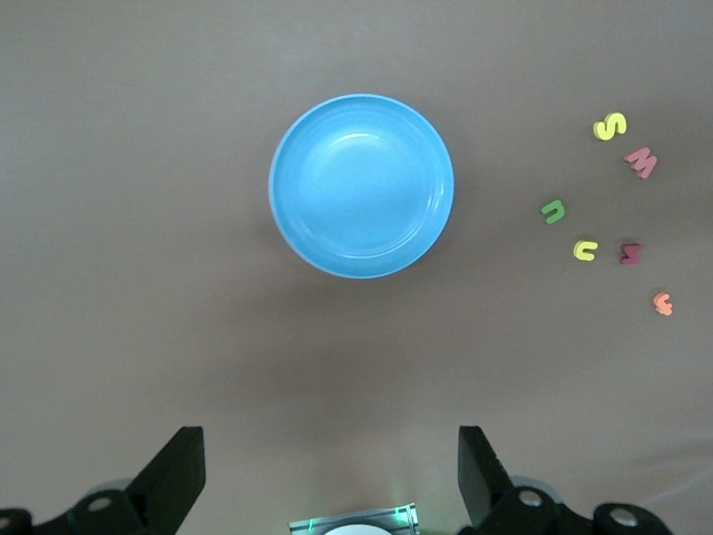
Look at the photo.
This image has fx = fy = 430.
Query: Would a 0.4m advance of the TCP along its approach vector fall short of the blue plate at pixel 362,169? True or false?
Result: False.
Query: what sideways move puts the gripper in line with the blue plate at pixel 362,169?
Result: 0.013m right.
Query: need the TCP aimed at the blue plate at pixel 362,169, camera frame up or down?
Result: Up.
